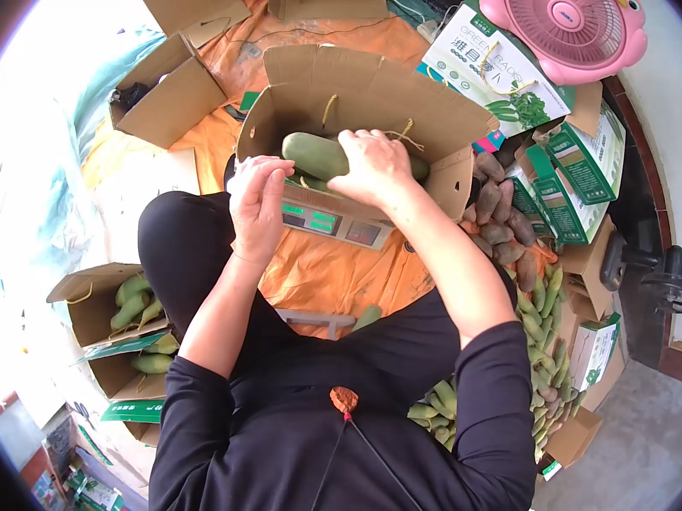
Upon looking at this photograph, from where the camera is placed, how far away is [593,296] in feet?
2.222

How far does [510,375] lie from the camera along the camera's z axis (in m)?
0.196

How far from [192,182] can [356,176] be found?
60.2 centimetres

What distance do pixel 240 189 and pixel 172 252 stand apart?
0.421 ft

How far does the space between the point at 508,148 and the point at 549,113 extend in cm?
35.0

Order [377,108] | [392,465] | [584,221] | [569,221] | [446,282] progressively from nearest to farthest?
1. [392,465]
2. [446,282]
3. [377,108]
4. [584,221]
5. [569,221]

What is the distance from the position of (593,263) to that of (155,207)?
128.4 cm

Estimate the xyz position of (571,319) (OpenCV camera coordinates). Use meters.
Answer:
(1.139, 0.325, 0.888)

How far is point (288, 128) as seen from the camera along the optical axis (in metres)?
0.518

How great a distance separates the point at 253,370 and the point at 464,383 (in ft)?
1.018

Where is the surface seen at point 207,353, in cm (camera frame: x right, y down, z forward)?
(-16.5, 12.0, 27.5)

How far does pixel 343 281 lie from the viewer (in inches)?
29.17

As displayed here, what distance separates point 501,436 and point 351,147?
14.00 inches

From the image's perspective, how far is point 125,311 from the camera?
520 millimetres

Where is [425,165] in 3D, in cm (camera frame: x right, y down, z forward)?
(18.6, -19.9, 53.4)

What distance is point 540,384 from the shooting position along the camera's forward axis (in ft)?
2.611

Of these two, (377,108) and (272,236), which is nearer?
(272,236)

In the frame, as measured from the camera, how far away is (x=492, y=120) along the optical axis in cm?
29.0

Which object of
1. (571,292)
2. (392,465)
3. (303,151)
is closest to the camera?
(392,465)

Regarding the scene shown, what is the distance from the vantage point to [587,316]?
0.850 m

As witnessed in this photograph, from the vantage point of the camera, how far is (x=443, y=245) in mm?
257

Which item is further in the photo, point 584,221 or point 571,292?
point 571,292
